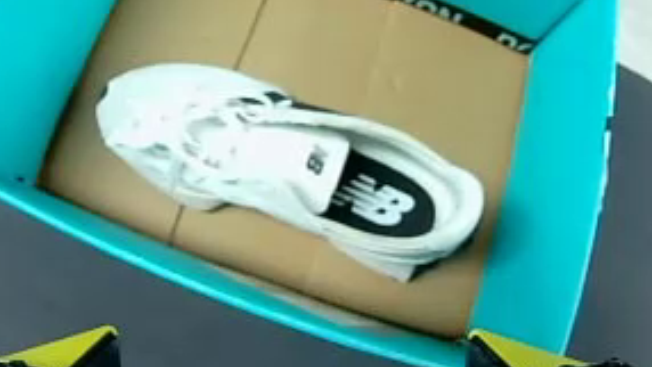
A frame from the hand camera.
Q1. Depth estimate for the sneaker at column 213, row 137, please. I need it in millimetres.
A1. about 312 millimetres

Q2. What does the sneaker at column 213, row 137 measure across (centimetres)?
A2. about 7.3 centimetres

